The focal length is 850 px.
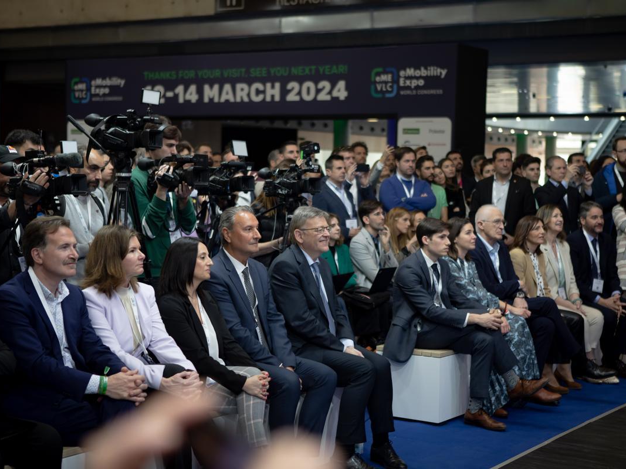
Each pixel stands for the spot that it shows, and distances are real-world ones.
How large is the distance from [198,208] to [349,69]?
5276 mm

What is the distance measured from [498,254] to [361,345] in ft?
4.13

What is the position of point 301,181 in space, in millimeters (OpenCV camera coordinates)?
(-76, -346, 5536)

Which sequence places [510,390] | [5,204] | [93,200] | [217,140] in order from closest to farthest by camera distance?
[5,204], [93,200], [510,390], [217,140]

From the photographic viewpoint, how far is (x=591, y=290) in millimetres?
7270

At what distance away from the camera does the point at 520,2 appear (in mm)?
10460

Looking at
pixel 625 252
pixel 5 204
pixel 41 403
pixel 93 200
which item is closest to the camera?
pixel 41 403

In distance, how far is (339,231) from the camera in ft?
20.9

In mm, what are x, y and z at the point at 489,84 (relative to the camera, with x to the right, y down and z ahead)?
(3112, -2661, 15003)

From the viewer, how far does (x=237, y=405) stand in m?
4.03

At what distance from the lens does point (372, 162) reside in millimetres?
16524

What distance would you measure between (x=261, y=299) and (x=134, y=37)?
9.25 meters

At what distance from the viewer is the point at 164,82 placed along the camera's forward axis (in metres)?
12.0

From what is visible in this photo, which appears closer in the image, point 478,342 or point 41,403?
point 41,403

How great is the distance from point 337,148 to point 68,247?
13.8 ft

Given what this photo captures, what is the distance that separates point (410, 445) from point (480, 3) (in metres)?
7.21

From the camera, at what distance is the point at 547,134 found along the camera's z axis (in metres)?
22.8

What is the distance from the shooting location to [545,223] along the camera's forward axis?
701cm

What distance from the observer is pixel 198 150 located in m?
8.73

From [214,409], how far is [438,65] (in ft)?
22.9

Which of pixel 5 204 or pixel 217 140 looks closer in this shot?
pixel 5 204

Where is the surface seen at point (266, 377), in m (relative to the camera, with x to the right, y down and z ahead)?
(-0.22, 0.68, 4.06)
